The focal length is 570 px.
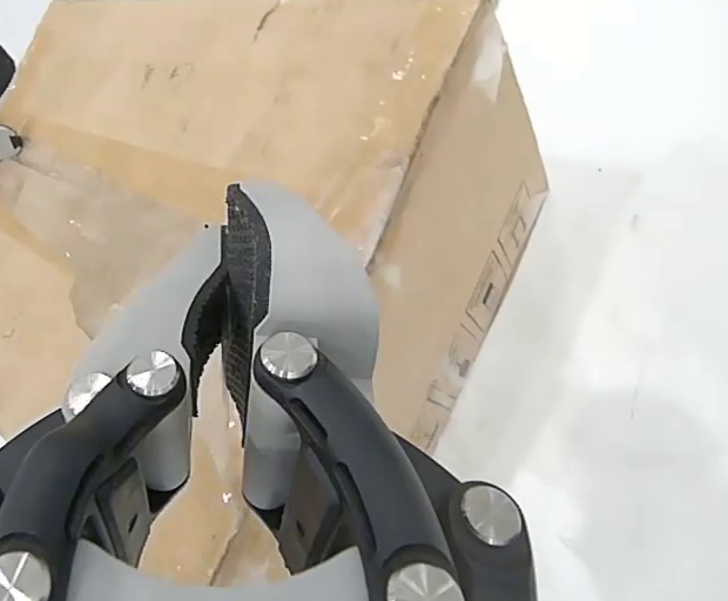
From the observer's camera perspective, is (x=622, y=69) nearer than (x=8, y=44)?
Yes

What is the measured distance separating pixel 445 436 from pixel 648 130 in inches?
7.92

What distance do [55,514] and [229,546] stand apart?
146mm

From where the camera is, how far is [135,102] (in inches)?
10.66

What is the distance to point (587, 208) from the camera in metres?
0.331

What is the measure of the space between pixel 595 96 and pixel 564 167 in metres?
0.047

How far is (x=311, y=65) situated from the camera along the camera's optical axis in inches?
8.90

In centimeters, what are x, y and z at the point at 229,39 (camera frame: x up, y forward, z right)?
(12.5, 25.1, -6.5)

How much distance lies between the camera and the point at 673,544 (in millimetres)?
283

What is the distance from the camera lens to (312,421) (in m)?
0.082

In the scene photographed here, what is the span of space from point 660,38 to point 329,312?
333 millimetres

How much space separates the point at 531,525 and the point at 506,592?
25.4cm

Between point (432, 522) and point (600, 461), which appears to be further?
point (600, 461)

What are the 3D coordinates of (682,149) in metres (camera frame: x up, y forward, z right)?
(0.079, 0.318, 0.166)

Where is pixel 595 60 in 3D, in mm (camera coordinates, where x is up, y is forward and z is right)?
(143, 347, 138)

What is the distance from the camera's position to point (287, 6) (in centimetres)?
24.0

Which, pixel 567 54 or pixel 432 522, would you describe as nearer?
pixel 432 522

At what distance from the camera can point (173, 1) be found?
0.276 m

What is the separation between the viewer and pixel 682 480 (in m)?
0.288

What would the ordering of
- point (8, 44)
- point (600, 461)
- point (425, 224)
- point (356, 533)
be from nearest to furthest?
point (356, 533) < point (425, 224) < point (600, 461) < point (8, 44)

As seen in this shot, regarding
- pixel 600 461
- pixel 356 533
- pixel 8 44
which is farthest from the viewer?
pixel 8 44

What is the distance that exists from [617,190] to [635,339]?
0.080 meters

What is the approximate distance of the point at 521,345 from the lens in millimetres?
327
